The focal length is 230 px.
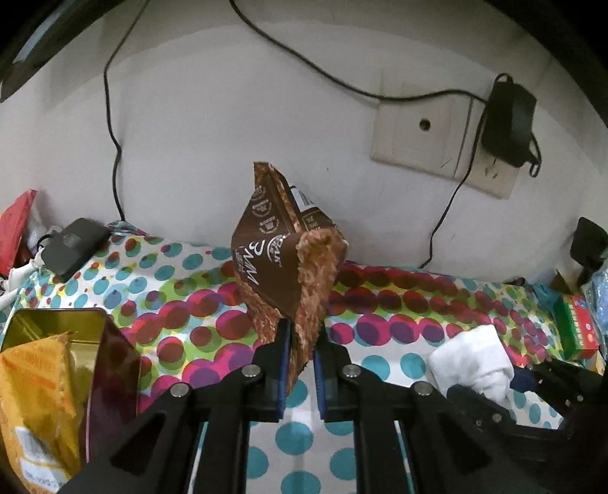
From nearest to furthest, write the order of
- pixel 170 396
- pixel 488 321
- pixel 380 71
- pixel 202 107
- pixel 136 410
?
pixel 170 396, pixel 136 410, pixel 380 71, pixel 202 107, pixel 488 321

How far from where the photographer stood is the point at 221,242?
0.264m

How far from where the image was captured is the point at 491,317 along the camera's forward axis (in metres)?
0.201

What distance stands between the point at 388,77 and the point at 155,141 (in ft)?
0.769

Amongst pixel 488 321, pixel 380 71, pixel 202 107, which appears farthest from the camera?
pixel 488 321

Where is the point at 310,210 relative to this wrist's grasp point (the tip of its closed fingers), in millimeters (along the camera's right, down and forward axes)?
(7, -68, 16)

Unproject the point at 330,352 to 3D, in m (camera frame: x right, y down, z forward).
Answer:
(0.012, 0.037, 0.089)

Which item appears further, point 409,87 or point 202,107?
point 202,107

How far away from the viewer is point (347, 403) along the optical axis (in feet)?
0.215

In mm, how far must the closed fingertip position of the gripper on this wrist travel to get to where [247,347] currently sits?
67

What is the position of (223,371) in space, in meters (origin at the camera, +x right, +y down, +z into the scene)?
(-0.057, 0.082, 0.154)

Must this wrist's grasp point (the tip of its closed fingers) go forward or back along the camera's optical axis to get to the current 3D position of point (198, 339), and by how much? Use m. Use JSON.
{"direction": "forward", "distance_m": 0.041}

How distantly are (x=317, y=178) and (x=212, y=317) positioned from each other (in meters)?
0.158

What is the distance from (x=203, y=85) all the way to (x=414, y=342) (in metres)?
0.301

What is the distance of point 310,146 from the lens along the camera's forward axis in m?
0.187

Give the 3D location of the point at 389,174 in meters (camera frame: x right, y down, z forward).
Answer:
(0.082, -0.081, 0.193)

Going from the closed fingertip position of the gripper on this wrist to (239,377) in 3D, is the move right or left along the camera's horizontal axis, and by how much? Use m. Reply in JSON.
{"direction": "left", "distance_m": 0.021}

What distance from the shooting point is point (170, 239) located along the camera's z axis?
0.266m

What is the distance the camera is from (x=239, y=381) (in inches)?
2.86

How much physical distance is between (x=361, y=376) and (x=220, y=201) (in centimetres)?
21.7

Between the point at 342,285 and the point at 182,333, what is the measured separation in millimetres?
158

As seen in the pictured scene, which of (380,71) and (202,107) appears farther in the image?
(202,107)

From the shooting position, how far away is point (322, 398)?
6.9cm

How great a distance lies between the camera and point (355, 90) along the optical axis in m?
0.146

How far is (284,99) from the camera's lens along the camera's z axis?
6.36 inches

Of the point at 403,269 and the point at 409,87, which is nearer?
the point at 409,87
